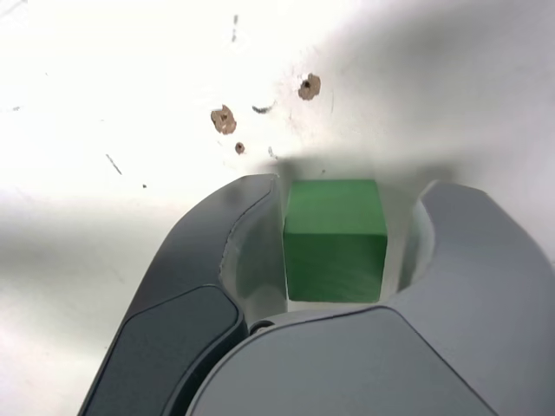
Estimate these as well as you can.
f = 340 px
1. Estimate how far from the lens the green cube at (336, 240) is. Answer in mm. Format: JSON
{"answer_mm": 119}
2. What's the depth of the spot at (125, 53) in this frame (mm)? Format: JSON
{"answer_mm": 136}
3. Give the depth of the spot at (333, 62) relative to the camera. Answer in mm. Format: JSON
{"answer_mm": 128}
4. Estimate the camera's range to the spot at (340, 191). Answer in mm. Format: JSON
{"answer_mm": 145}
